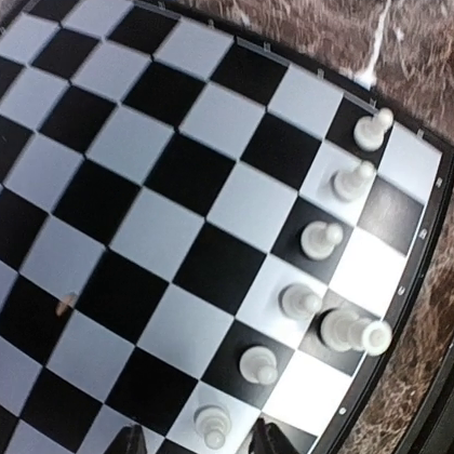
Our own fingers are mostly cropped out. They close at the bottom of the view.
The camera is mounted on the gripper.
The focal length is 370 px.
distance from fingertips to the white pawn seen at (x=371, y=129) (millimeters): 155
